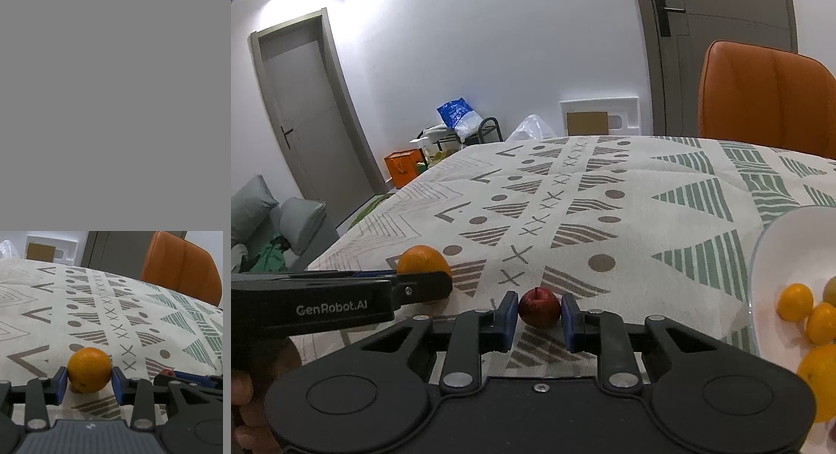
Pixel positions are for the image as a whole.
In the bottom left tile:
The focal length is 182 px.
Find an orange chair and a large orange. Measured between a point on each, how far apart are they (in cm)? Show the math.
Orange chair: at (182, 265), depth ≈ 70.7 cm
Large orange: at (90, 370), depth ≈ 14.0 cm
Gap in the image plane ≈ 52.0 cm
Depth gap = 70.7 - 14.0 = 56.7 cm
Straight-line distance = √(gap in the image plane² + depth gap²) = √(52.0² + 56.7²) = 76.9 cm
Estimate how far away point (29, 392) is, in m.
0.084
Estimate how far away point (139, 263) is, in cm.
161.8
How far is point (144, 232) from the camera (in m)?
1.436
